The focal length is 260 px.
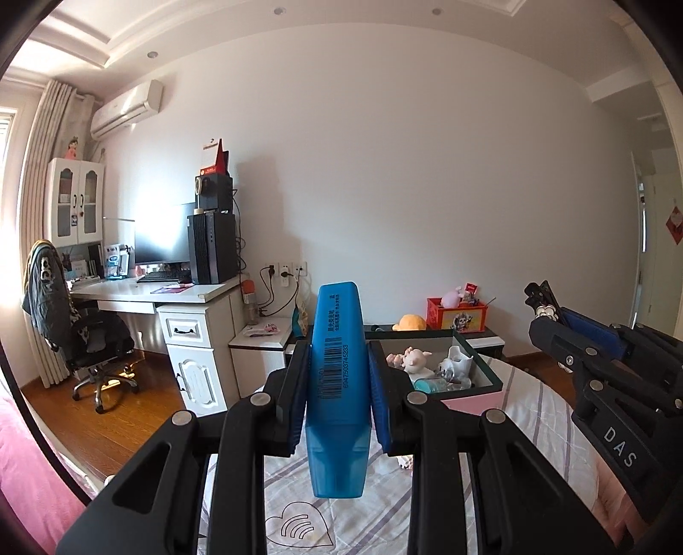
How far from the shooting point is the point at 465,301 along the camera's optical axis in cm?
145.7

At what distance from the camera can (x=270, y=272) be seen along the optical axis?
5.145ft

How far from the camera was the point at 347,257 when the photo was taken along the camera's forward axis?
5.085 feet

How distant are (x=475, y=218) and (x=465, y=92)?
3.083 feet

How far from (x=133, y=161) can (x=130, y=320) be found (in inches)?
53.32

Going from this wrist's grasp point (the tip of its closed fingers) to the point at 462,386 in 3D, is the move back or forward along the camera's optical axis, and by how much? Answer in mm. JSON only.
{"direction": "forward", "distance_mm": 262}

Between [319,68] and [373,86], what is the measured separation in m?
0.389

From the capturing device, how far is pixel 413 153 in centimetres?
143.1

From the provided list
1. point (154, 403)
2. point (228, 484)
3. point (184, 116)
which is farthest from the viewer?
point (184, 116)

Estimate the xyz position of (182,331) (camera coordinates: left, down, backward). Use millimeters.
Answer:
(733, 245, -1090)

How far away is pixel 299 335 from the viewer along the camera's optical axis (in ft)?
4.706

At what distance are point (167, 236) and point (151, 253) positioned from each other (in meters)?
0.182

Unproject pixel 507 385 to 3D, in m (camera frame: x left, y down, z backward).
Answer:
(-0.322, 0.195, -0.385)

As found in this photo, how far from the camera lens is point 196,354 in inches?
43.90

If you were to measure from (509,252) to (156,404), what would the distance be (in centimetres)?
255.0

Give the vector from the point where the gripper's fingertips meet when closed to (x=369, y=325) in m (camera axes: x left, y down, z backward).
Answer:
(-0.212, 0.238, -1.455)

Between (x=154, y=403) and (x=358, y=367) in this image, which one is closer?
(x=358, y=367)

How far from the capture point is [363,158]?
1.451m

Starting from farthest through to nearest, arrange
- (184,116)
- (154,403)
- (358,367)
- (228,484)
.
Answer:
1. (184,116)
2. (154,403)
3. (358,367)
4. (228,484)

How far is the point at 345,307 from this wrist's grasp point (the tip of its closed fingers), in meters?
0.023

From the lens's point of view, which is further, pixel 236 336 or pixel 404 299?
pixel 404 299

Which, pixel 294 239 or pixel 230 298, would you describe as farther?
pixel 294 239

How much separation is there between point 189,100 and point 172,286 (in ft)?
4.633

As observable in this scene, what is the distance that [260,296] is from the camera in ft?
5.222

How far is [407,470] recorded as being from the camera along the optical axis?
0.249 metres

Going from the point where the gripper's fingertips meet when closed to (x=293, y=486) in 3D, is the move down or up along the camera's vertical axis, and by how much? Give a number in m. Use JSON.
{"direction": "down", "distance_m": 0.199}

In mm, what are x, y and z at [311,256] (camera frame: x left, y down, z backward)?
(140, -143, -1559)
